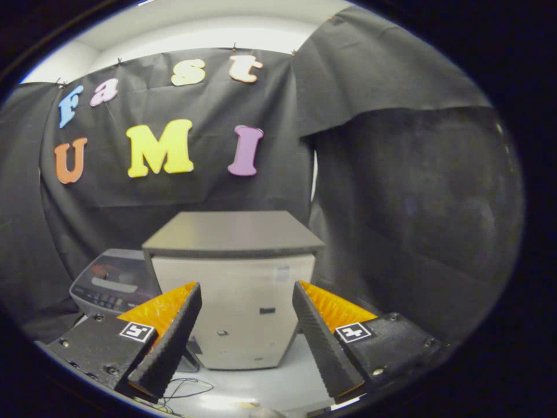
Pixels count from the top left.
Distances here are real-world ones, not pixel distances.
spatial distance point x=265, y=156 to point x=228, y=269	75.0 centimetres
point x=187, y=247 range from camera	31.9 centimetres
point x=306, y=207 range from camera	100.6 centimetres
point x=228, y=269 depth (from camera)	33.6 centimetres
